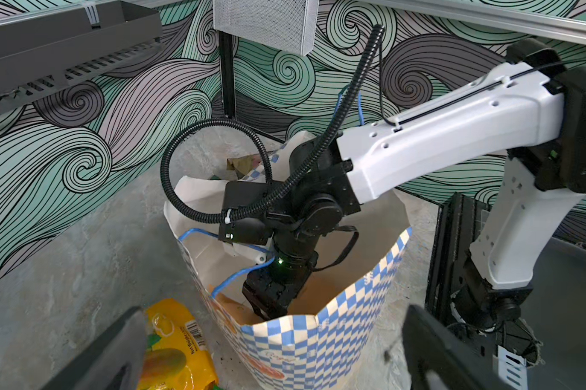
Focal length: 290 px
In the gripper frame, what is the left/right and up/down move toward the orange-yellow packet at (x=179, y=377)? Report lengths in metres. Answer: Aligning the claw with the orange-yellow packet at (x=179, y=377) in the end effector's frame takes 0.124 metres to the left and 0.335 metres down.
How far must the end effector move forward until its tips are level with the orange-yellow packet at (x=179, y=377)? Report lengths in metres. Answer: The forward offset of the orange-yellow packet at (x=179, y=377) from the gripper's fingertips along the gripper's pointing direction is 0.157 metres.
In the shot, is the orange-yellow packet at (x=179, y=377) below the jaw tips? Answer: Yes.
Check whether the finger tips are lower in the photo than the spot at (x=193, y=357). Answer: No.
